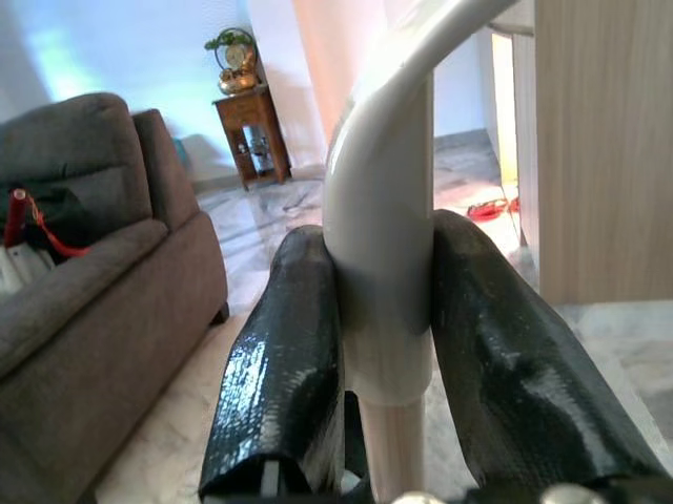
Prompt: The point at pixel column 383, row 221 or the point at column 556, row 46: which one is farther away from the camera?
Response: The point at column 556, row 46.

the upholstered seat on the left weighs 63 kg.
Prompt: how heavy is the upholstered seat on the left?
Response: it weighs 63 kg.

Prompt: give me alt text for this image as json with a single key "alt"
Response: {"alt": "black gripper fingers holding a pale curved object in a room with an upholstered seat and a small wooden stand"}

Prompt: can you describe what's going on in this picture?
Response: a gripper with two shiny black fingers is holding a pale, curved, handle-like object up close to the camera. behind it is a living space with a glossy marble-look floor, a brownish-grey sofa or recliner on the left and a wooden panel on the right. a small wooden stand with a decorative piece on top sits against the far wall.

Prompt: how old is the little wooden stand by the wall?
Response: can't tell from the photo

